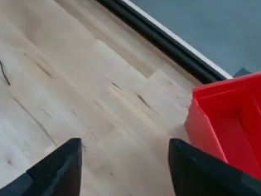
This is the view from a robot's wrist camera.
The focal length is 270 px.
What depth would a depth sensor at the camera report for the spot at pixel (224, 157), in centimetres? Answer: 28.3
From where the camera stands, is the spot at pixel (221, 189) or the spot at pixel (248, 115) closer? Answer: spot at pixel (221, 189)
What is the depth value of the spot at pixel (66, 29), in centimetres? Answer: 46.2
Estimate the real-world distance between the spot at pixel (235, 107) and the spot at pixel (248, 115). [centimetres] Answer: 2.1
